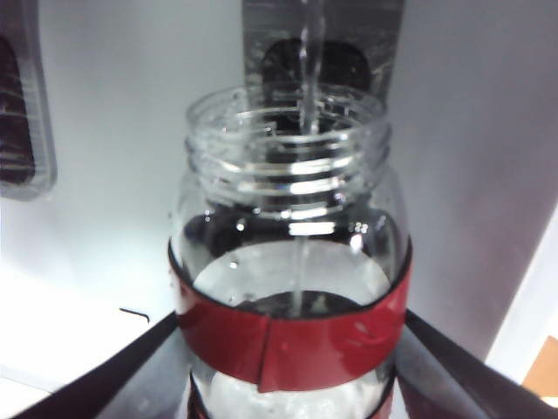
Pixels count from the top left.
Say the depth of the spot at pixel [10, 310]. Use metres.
It's about 0.234 m away.

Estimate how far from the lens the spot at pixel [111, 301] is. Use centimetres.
Somewhere near 24.3 cm.

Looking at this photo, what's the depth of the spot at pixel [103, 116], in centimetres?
Roughly 15.2 cm.

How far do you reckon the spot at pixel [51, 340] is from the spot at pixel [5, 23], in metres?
~0.195 m

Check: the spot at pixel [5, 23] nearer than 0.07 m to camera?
Nope.

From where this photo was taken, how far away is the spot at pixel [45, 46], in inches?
I'd say 5.3 in.

